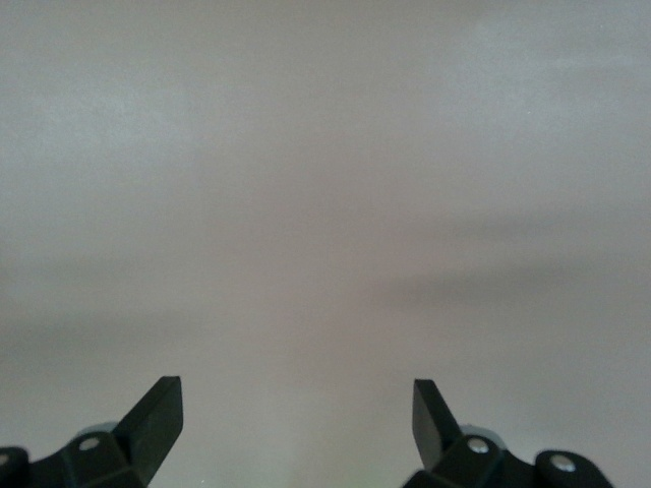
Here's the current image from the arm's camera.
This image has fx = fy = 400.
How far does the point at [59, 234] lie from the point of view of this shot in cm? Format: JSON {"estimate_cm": 49.8}
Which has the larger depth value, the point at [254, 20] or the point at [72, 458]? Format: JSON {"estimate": "point at [254, 20]"}
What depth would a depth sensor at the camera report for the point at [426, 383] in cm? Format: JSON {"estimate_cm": 13.9}
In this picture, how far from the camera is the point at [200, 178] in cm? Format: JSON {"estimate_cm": 48.9}
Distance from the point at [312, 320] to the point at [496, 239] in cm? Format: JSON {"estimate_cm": 26.3}
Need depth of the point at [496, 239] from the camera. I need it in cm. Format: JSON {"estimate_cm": 50.8}
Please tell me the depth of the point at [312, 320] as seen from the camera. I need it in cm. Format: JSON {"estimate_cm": 52.4}
